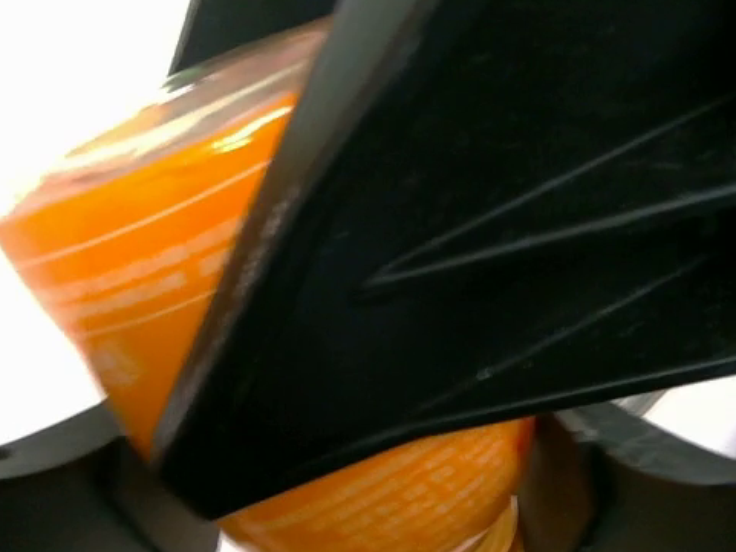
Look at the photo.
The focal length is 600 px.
fingertip-to-orange labelled bottle @ 418,506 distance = 6.4 centimetres
